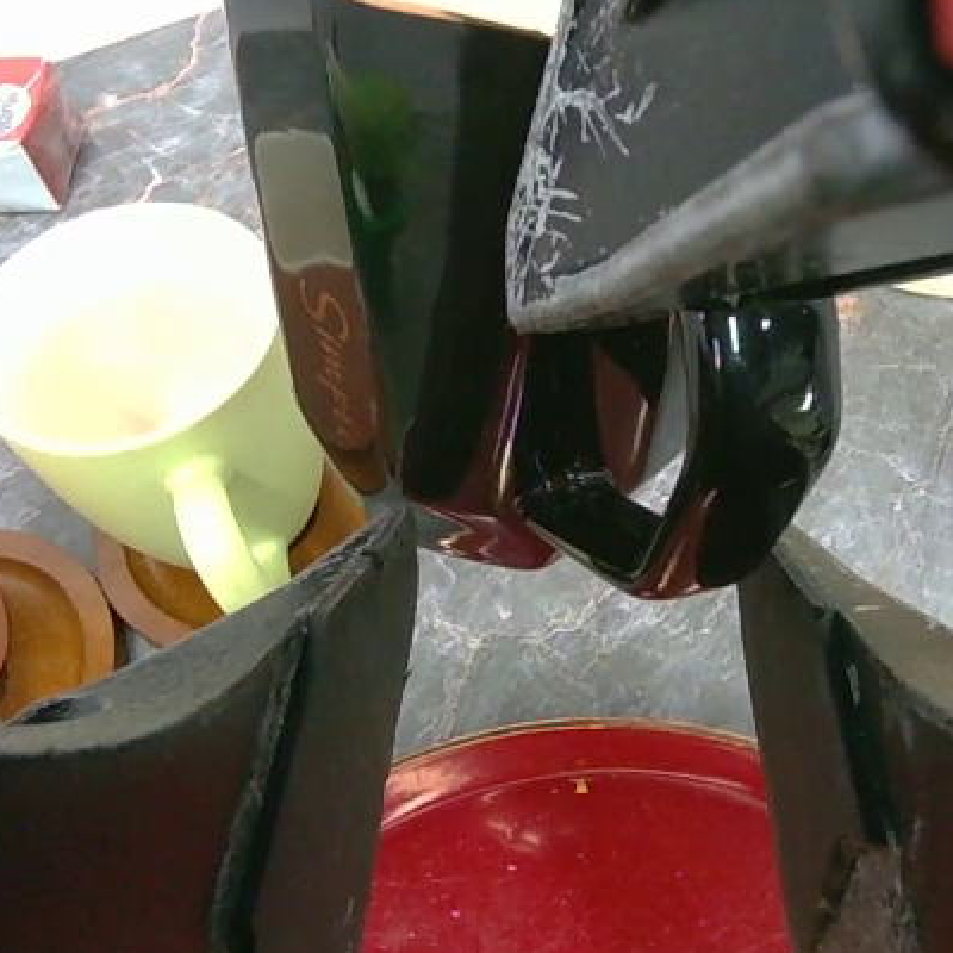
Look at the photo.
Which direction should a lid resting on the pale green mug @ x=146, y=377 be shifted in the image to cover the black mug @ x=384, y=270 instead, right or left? right
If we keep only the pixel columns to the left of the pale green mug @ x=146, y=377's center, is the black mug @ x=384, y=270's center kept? no
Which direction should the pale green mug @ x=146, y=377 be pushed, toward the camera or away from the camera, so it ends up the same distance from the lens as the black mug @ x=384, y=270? toward the camera
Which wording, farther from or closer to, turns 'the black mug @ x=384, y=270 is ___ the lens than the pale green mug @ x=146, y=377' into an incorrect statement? farther from
